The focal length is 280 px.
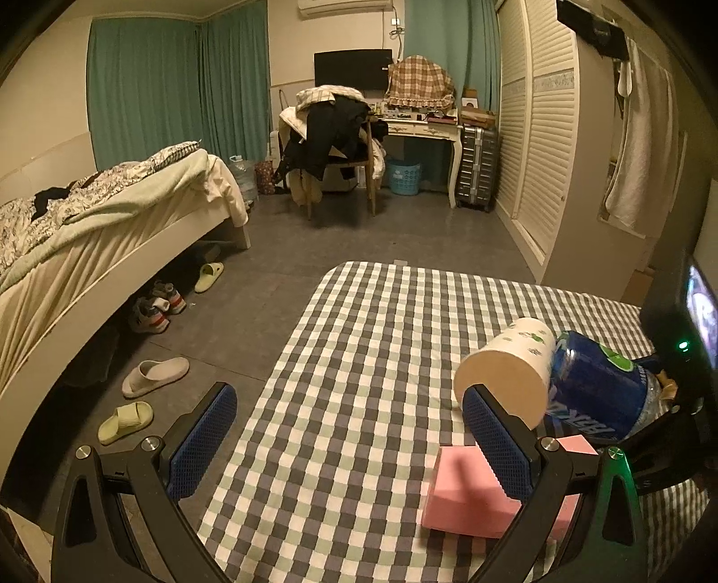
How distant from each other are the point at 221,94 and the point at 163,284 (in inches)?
110.01

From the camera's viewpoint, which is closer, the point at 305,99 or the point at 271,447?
the point at 271,447

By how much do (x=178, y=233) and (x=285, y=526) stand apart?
121.1cm

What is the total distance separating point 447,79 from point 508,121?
64.8cm

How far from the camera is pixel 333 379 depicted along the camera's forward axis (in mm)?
216

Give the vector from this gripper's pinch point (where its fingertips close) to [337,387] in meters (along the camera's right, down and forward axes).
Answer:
(-0.009, 0.029, 0.080)

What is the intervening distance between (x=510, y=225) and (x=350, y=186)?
1.346m

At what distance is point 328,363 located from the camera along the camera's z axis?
22.8 cm

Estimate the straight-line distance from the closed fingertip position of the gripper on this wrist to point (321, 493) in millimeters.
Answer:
85

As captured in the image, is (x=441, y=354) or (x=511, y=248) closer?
(x=441, y=354)

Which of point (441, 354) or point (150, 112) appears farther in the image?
point (150, 112)

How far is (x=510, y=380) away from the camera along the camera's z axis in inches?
5.83

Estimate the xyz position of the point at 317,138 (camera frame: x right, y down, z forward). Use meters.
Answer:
(-0.171, -0.908, 1.285)

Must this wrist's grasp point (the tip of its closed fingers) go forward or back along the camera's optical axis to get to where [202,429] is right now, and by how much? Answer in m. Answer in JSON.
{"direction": "back", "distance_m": 0.054}

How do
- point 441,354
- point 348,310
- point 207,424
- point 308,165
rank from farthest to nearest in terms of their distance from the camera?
point 308,165, point 348,310, point 441,354, point 207,424

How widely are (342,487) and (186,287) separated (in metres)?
1.421

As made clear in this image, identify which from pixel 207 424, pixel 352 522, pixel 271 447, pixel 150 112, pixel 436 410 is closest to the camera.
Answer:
pixel 207 424

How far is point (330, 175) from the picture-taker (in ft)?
7.057

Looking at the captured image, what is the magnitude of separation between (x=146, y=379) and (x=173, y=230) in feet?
2.044

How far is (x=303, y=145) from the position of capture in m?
1.395

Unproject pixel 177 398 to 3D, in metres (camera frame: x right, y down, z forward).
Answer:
(-0.573, 0.305, 0.754)

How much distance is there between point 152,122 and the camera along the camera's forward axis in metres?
1.748

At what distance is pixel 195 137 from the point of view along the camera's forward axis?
2.420 metres

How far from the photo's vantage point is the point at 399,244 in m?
1.563

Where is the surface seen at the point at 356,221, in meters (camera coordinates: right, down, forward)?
(0.051, -0.585, 1.834)

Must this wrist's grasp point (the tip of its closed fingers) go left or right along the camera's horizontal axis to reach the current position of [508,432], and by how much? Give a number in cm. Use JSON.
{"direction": "right", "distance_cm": 5.2}

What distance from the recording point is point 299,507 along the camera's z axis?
0.136 meters
